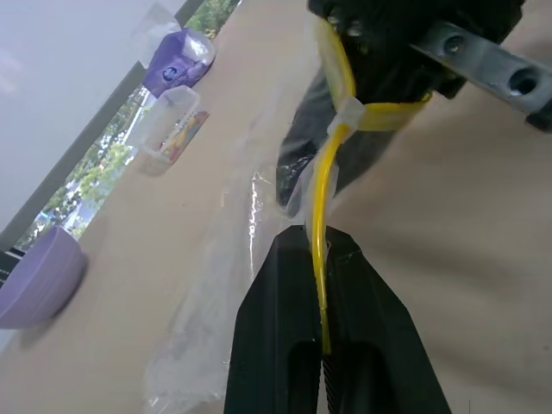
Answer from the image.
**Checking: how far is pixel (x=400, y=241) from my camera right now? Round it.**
The depth is 16 cm.

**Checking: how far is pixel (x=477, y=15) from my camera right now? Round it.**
The depth is 9 cm.

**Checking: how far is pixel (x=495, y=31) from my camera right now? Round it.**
The depth is 10 cm.

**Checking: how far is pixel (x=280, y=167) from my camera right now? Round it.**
The depth is 15 cm.

